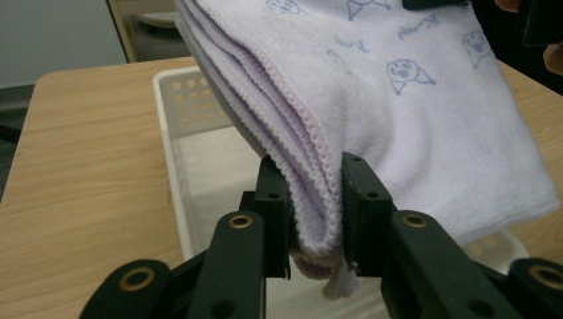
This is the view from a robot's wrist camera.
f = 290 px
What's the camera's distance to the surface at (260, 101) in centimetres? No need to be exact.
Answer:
10cm.
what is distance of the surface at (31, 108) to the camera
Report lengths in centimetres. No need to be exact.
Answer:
37cm.
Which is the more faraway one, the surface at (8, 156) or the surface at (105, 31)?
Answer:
The surface at (105, 31).
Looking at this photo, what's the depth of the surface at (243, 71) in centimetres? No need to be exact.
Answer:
10cm.
